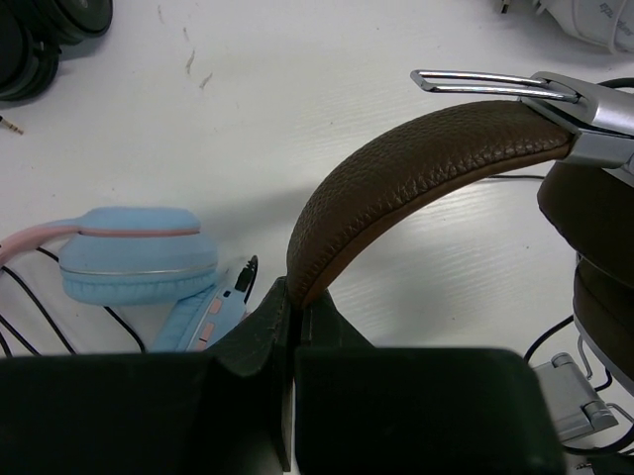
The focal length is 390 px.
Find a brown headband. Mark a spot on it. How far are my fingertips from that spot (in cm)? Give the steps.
Where the fingertips would meet: pixel (303, 286), depth ~ 14.9 cm
Brown headband: pixel (448, 148), depth ~ 9.3 cm
Forward = object depth - fingertip depth = 9.3 - 14.9 = -5.6 cm
Right of the fingertips ~ 3.7 cm
Down from the fingertips ~ -4.0 cm
Total distance = sqrt(forward**2 + right**2 + down**2) = sqrt((-5.6)**2 + 3.7**2 + (-4.0)**2) = 7.8 cm
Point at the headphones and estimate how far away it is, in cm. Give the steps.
Position in the image: (126, 256)
Edge pixels: (108, 305), (163, 208)
Span in the image = sqrt((163 - 108)**2 + (305 - 208)**2) = 112 px
Physical span ~ 6.1 cm
Depth = focal length * physical span / span in the image = 390 * 6.1 / 112 = 21.2 cm
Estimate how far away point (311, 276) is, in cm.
10.7
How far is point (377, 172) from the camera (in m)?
0.098
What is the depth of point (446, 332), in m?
0.310
